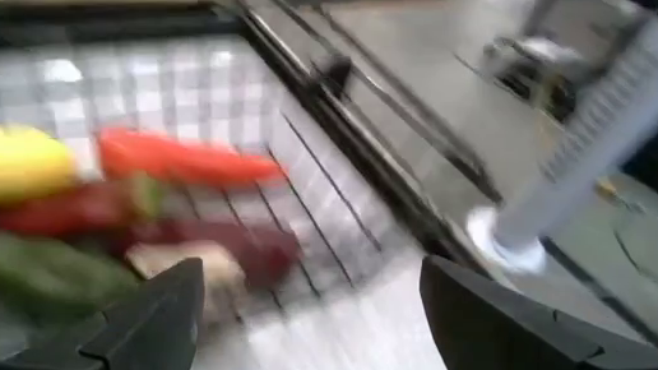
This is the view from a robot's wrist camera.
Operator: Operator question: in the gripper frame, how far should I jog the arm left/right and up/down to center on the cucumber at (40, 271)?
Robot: Left by 137 millimetres / down by 54 millimetres.
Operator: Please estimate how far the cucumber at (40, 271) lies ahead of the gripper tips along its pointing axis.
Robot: 101 millimetres.
